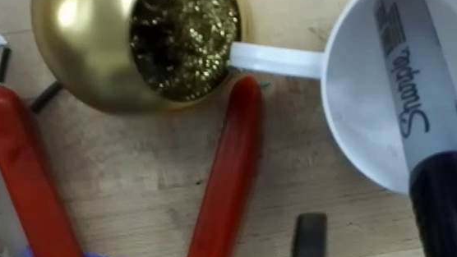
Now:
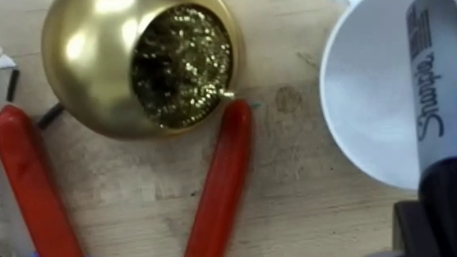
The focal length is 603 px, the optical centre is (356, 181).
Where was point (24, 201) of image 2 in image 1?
[16, 191]
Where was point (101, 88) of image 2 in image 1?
[98, 57]
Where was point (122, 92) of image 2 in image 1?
[121, 61]
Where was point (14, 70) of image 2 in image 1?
[5, 48]
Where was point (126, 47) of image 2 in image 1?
[123, 9]
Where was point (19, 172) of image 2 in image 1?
[10, 159]
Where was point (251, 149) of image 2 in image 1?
[261, 133]
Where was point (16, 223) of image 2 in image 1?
[8, 215]
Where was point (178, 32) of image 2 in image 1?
out of view
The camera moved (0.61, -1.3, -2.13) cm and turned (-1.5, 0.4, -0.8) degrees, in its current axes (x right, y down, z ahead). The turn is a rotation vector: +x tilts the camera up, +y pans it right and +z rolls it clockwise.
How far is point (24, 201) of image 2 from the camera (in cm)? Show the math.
Same point in image 1: (16, 191)
Lens distortion: small
Without the rotation = (16, 191) rotated by (1.5, -0.4, 0.8) degrees = (10, 170)
Disparity in y = 170 − 201 = -31 px
Pixels from centre = 170 − 181 = -11 px
Depth = (focal length × move down − pixels from centre × move ahead) ÷ disparity = (603 × (-1.3) − (-11) × (-2.13)) ÷ (-31) = (-783.9 − 23.43) ÷ (-31) = -807.33 ÷ (-31) = 26.0 cm
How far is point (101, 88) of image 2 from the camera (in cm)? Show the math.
Same point in image 1: (98, 57)
Lens distortion: small
Without the rotation = (98, 57) rotated by (1.5, -0.4, 0.8) degrees = (93, 36)
Disparity in y = 36 − 88 = -52 px
Pixels from centre = 36 − 181 = -145 px
Depth = (focal length × move down − pixels from centre × move ahead) ÷ disparity = (603 × (-1.3) − (-145) × (-2.13)) ÷ (-52) = (-783.9 − 308.85) ÷ (-52) = -1092.75 ÷ (-52) = 21.0 cm
